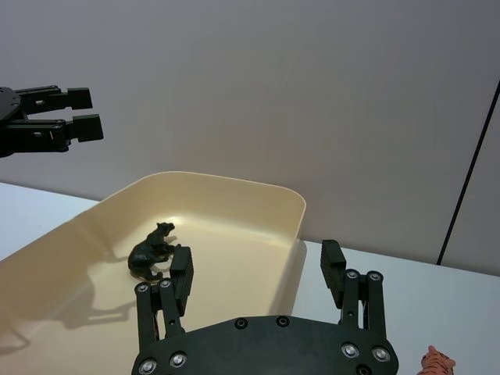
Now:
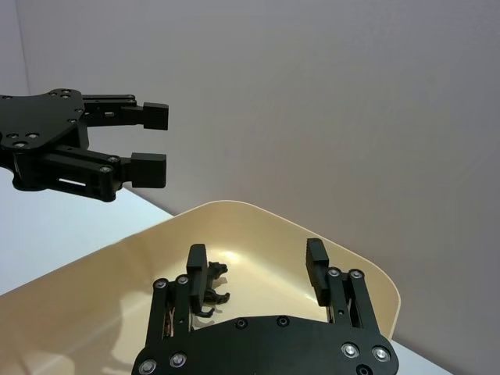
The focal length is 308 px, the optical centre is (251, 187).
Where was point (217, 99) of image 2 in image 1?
[129, 87]
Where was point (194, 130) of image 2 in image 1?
[115, 119]
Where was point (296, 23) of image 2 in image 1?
[178, 10]
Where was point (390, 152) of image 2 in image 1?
[274, 97]
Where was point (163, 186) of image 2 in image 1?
[102, 136]
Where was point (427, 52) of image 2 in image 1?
[278, 17]
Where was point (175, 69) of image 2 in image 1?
[83, 67]
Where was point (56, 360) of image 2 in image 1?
[43, 324]
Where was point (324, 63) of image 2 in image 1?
[208, 38]
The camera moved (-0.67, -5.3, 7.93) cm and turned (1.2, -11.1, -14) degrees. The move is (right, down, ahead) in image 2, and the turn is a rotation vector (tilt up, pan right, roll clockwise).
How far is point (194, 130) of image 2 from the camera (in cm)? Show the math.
Same point in image 1: (115, 119)
Lens distortion: small
Corrected for the turn = (115, 119) rotated by (-1.2, 11.1, 14) degrees = (199, 107)
Shift in y = 107 - 130 = -23 px
Pixels from centre = 107 - 187 = -80 px
Depth = (focal length * move down - pixels from centre * move ahead) / shift = (308 * (-5.3) - (-80) * 7.93) / (-23) = (-1632.4 - (-634.4)) / (-23) = -998 / (-23) = 43.4 cm
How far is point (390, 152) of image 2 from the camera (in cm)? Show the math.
Same point in image 1: (274, 97)
Lens distortion: small
Corrected for the turn = (274, 97) rotated by (-1.2, 11.1, 14) degrees = (356, 116)
Shift in y = 116 - 152 = -36 px
Pixels from centre = 116 - 187 = -71 px
Depth = (focal length * move down - pixels from centre * move ahead) / shift = (308 * (-5.3) - (-71) * 7.93) / (-36) = (-1632.4 - (-563.03)) / (-36) = -1069.37 / (-36) = 29.7 cm
